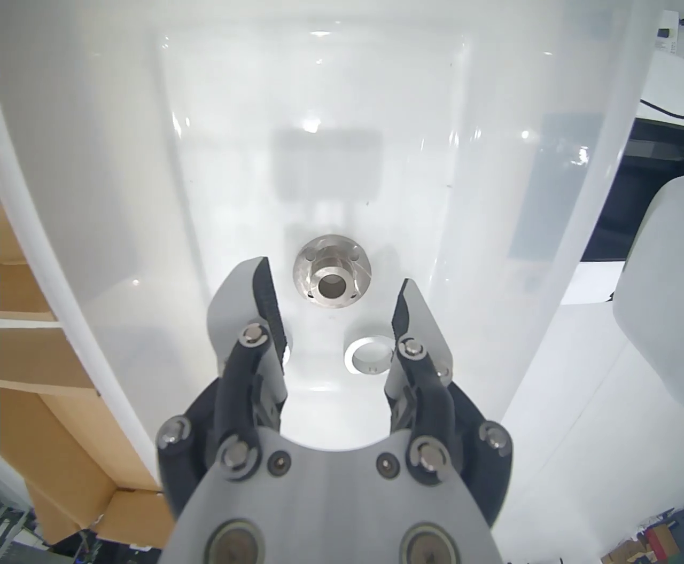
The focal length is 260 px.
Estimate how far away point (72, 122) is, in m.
0.135
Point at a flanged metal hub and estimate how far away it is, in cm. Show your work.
Location: (310, 262)
Endpoints: (304, 246), (361, 296)
Size in pixels = √((361 - 304)² + (296 - 246)²) = 76 px
Actual size ≈ 5.4 cm
Distance = focal length · actual size / size in pixels = 260 · 5.4 / 76 = 18.5 cm
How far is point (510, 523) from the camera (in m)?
1.852
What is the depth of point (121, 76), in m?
0.137
